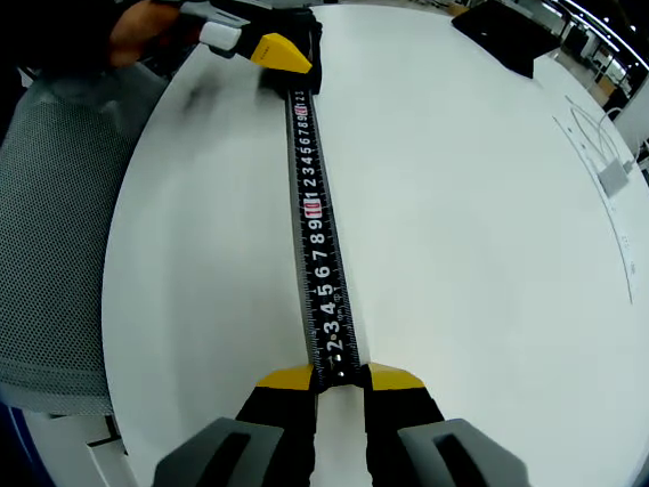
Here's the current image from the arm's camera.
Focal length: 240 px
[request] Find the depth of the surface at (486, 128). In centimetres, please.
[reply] I'd say 18.3 cm.
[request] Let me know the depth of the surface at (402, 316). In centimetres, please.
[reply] Roughly 13.0 cm from the viewpoint.
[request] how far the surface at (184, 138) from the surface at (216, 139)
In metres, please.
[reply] Best guess: 0.044 m.
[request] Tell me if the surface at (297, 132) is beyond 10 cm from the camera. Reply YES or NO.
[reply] YES
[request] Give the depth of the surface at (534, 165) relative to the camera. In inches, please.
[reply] 6.6 in, roughly.
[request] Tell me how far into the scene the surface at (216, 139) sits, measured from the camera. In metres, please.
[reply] 0.188 m, roughly.
